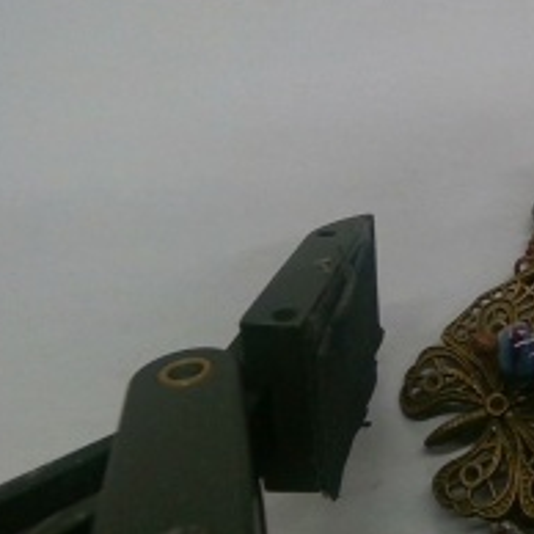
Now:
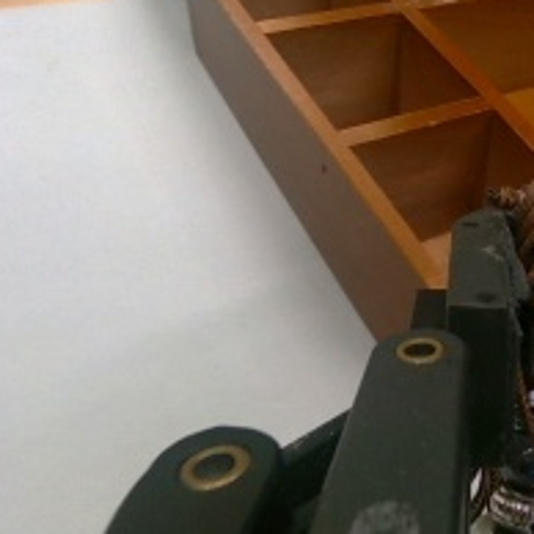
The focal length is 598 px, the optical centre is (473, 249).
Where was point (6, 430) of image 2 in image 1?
[456, 39]
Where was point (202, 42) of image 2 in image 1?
out of view
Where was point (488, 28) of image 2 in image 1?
out of view
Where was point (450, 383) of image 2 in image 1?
on the gripper
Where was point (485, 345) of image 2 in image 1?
on the gripper
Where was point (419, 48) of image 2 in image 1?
out of view
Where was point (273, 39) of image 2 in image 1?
out of view
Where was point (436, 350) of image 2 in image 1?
on the gripper
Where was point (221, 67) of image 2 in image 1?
out of view
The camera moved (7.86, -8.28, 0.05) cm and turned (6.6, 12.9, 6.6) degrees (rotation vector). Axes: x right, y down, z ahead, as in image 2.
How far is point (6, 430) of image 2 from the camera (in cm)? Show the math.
In image 1: (456, 39)
Lens distortion: too large to triangulate
Estimated depth ~ 15.7 cm
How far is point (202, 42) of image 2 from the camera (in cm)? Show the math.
In image 1: out of view, so can't triangulate
Estimated depth ~ 25.6 cm
